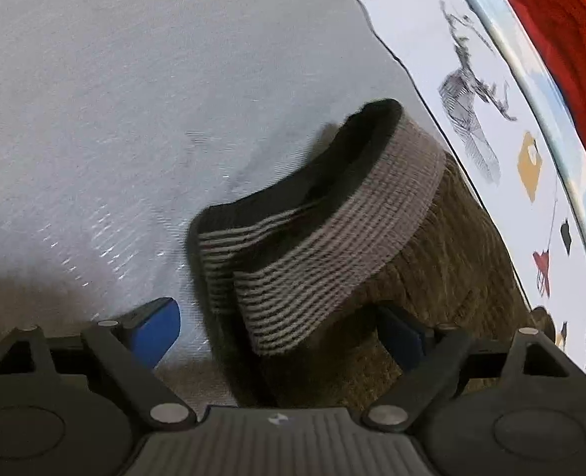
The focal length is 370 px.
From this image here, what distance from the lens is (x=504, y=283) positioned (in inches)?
9.60

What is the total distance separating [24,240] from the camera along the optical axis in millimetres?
129

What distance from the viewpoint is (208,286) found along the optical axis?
0.166 m

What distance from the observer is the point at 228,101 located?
19.4 cm

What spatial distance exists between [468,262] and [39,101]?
25.3cm

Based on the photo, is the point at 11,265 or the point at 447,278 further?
the point at 447,278

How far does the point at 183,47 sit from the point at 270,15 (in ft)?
0.243

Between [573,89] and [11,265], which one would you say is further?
[573,89]

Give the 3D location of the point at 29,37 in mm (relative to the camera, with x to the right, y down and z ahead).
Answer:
(-136, -101, 134)

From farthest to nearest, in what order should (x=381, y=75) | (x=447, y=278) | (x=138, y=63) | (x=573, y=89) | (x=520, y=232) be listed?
1. (x=573, y=89)
2. (x=520, y=232)
3. (x=381, y=75)
4. (x=447, y=278)
5. (x=138, y=63)

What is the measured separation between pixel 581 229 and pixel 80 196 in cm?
78.9

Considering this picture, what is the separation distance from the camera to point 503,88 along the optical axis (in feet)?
1.423

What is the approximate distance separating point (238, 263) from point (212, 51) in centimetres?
12.5

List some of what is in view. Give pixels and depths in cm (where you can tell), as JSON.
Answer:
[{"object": "smooth grey sheet", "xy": [92, 82], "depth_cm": 15.3}, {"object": "brown corduroy pants", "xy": [441, 261]}]

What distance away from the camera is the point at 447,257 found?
19.6 centimetres

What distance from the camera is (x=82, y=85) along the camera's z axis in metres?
0.150

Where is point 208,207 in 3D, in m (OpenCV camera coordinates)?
(-0.041, -0.015, 0.179)

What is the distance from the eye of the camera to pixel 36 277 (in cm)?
13.1
